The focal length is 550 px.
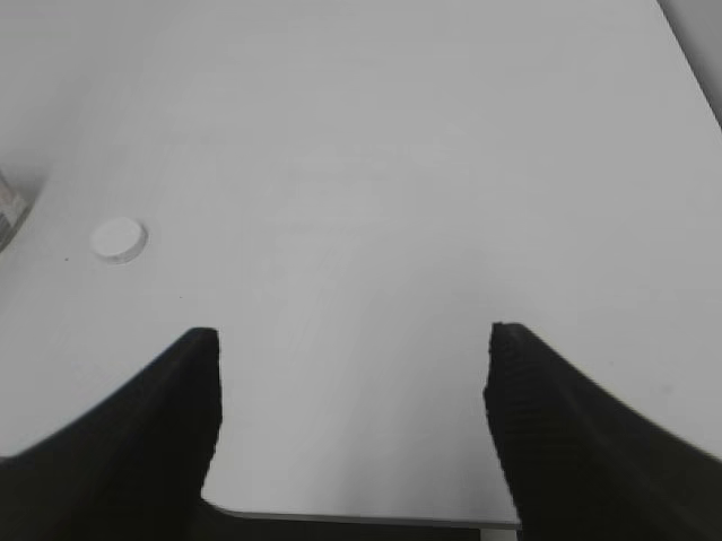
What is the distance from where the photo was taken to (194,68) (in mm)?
570

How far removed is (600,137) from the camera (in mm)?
500

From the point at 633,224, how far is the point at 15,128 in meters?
0.556

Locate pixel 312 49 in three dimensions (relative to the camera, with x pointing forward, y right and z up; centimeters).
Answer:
(58.7, -5.2, 23.7)

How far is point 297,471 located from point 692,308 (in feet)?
0.968

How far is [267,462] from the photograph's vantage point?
34.4 centimetres

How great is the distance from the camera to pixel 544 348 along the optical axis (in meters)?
0.105

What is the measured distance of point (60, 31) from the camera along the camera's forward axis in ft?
2.013

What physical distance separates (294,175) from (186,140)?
0.112 m

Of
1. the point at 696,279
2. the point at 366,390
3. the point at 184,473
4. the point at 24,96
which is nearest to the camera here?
the point at 184,473

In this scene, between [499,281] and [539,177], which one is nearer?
[499,281]

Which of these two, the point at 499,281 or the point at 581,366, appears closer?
the point at 581,366

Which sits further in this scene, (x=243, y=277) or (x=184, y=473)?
(x=243, y=277)

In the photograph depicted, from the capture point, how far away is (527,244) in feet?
1.422

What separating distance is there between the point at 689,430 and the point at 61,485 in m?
0.377

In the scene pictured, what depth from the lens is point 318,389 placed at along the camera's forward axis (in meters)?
0.370

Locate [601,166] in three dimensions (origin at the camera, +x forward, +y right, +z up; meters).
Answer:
(0.479, 0.208, 0.090)

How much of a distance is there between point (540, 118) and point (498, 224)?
139mm

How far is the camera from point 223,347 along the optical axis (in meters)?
0.389

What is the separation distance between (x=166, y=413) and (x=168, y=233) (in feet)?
1.253

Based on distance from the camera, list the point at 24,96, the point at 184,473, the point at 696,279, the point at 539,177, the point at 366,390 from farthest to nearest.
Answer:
the point at 24,96, the point at 539,177, the point at 696,279, the point at 366,390, the point at 184,473

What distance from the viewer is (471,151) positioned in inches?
19.41

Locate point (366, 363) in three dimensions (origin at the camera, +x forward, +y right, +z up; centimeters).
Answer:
(38.0, 0.4, -6.3)
